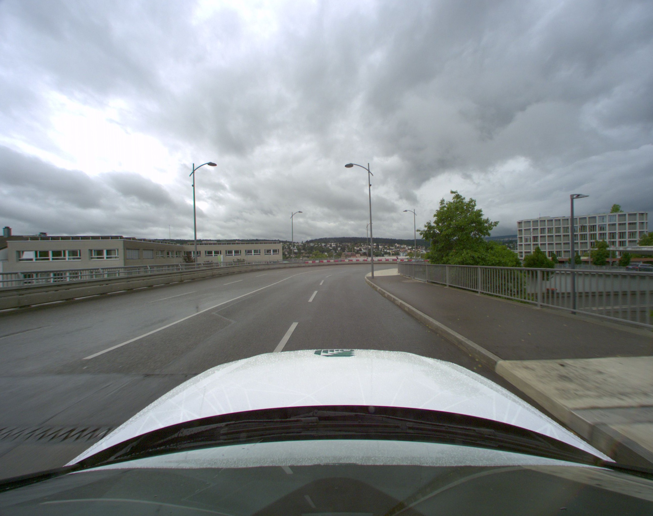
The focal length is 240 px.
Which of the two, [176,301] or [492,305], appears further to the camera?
[176,301]

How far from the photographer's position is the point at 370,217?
1834 centimetres

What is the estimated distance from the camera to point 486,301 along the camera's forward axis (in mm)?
7089

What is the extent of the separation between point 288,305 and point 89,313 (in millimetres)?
6021

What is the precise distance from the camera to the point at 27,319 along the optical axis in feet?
22.2

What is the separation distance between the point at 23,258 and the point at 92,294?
43442mm

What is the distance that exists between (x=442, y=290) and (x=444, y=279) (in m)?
1.96

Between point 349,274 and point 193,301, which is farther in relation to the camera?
point 349,274

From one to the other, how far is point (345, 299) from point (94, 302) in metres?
9.51

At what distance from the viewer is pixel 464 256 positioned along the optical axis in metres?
11.7

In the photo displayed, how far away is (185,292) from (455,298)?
11427 millimetres

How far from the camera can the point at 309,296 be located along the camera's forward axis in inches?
395

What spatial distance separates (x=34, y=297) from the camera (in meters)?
8.21

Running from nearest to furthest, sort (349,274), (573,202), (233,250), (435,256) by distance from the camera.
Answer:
(573,202) < (435,256) < (349,274) < (233,250)

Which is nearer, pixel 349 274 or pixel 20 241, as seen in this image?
pixel 349 274

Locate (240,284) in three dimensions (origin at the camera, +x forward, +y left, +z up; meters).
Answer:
(15.60, 5.75, -1.74)

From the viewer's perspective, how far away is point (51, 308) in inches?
328

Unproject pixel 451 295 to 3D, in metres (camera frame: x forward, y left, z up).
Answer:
(8.58, -4.22, -1.36)

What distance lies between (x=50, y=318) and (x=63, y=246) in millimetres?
43523

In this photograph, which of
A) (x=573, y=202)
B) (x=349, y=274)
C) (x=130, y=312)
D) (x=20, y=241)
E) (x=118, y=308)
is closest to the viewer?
(x=130, y=312)

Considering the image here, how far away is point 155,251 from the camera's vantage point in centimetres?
4800

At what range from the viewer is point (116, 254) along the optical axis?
37.7 m

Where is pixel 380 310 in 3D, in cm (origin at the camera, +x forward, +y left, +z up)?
(730, -147, -159)
